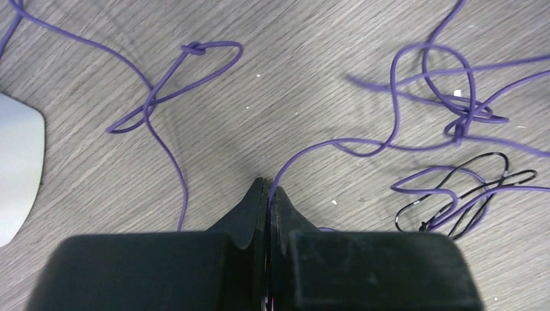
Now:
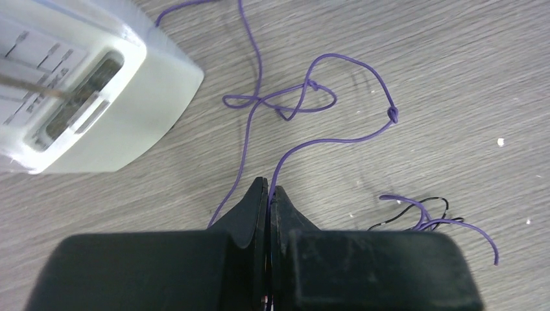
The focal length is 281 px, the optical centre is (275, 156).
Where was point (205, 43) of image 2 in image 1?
[25, 75]
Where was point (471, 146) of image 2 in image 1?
[415, 111]
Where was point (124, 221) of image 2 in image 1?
hidden
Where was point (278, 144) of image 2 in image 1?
[165, 172]
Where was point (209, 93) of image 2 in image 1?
[62, 135]
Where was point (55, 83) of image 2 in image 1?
out of view
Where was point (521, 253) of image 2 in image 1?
[507, 224]
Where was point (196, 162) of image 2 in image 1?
[86, 214]
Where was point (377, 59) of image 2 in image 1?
[250, 28]
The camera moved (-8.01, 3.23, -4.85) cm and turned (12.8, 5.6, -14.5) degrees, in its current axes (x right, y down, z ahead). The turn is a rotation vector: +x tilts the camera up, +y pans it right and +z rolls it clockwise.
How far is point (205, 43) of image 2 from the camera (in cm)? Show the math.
Same point in image 1: (25, 75)
Lens distortion: small
With the camera's turn undone = (25, 75) rotated by (-12.8, -5.6, 14.5) degrees = (12, 71)
Shift in x = 12 - 205 = -193 px
Pixels from centre = 12 - 275 = -263 px
Depth = (focal length * move right - pixels from centre * move ahead) / shift = (281 * (-8.01) - (-263) * (-4.85)) / (-193) = (-2250.81 - 1275.55) / (-193) = -3526.36 / (-193) = 18.3 cm
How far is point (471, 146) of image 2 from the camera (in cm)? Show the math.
Same point in image 1: (415, 111)
Lens distortion: small
With the camera's turn undone = (415, 111) rotated by (-12.8, -5.6, 14.5) degrees = (381, 206)
Shift in x = 381 - 471 = -90 px
Pixels from centre = 381 - 275 = 106 px
Depth = (focal length * move right - pixels from centre * move ahead) / shift = (281 * (-8.01) - 106 * (-4.85)) / (-90) = (-2250.81 - (-514.1)) / (-90) = -1736.71 / (-90) = 19.3 cm
